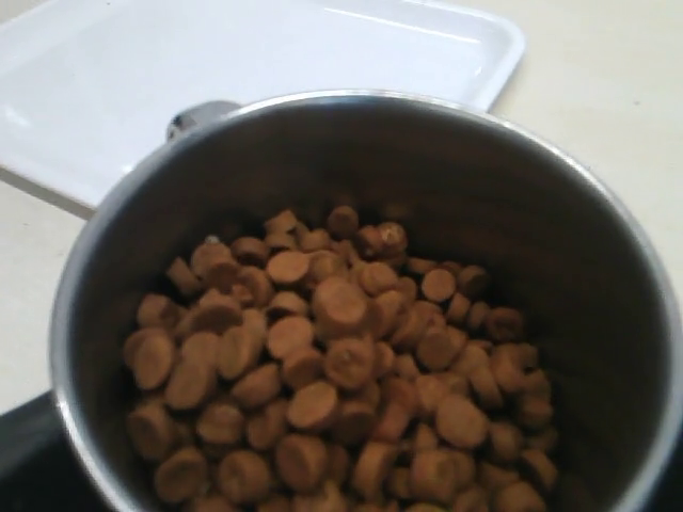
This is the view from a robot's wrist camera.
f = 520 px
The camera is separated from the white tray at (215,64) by twenty-seven centimetres.
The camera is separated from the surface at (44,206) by twenty centimetres.
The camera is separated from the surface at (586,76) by twenty-five centimetres.
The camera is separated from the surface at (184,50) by twenty-eight centimetres.
